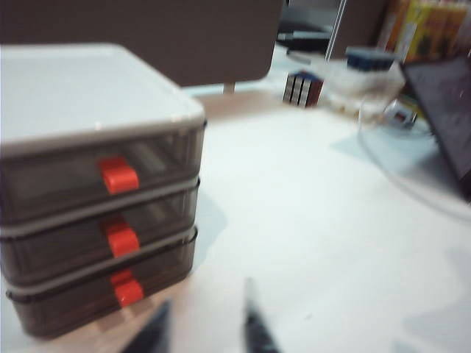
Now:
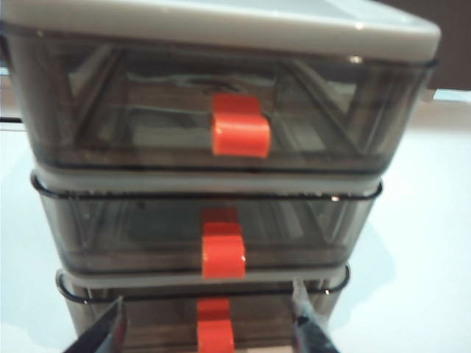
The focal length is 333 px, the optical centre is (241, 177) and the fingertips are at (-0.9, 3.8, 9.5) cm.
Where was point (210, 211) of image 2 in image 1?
[107, 221]
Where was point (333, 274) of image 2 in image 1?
[189, 232]
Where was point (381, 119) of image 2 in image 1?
[190, 148]
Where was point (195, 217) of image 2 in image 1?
[98, 227]
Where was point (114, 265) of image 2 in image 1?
[48, 273]
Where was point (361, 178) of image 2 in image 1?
[188, 179]
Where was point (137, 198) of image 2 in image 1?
[59, 228]
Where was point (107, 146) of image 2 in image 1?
[37, 204]
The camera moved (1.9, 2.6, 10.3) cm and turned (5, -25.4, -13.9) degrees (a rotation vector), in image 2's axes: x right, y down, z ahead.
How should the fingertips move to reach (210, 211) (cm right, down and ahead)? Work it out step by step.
Same point in image 1: (107, 221)
Lens distortion: small
Without the rotation = (107, 221) rotated by (-5, 25.4, 13.9) degrees = (250, 232)
Shift in x = 250 - 210 = 40 px
Pixels from centre = 250 - 241 = 9 px
Depth = (focal length · move right - pixels from centre · move ahead) / shift = (333 · 1.9 - 9 · 10.3) / 40 = (632.7 - 92.7) / 40 = 540 / 40 = 13.5 cm
Right of the camera = (x - centre x) · depth / focal length = (210 - 241) · 13.5 / 333 = -1.3 cm
Down from the camera = (y - centre y) · depth / focal length = (211 - 177) · 13.5 / 333 = 1.4 cm
From the fingertips = (right, down, depth) - fingertips = (-1.3, 1.4, 13.5) - (-0.9, 3.8, 9.5) = (-0.4, -2.4, 4.0) cm
Between the fingers? no
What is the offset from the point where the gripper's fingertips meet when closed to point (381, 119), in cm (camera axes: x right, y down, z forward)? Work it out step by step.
Same point in image 1: (190, 148)
Lens distortion: small
Without the rotation = (190, 148) rotated by (-5, 25.4, 13.9) degrees = (345, 184)
Shift in y = 184 - 119 = 65 px
Pixels from centre = 184 - 177 = 7 px
Depth = (focal length · move down - pixels from centre · move ahead) / shift = (333 · 2.6 - 7 · 10.3) / 65 = (865.8 - 72.1) / 65 = 793.7 / 65 = 12.2 cm
Right of the camera = (x - centre x) · depth / focal length = (381 - 241) · 12.2 / 333 = 5.1 cm
Down from the camera = (y - centre y) · depth / focal length = (119 - 177) · 12.2 / 333 = -2.1 cm
From the fingertips = (right, down, depth) - fingertips = (5.1, -2.1, 12.2) - (-0.9, 3.8, 9.5) = (6.0, -5.9, 2.7) cm
Between the fingers? no
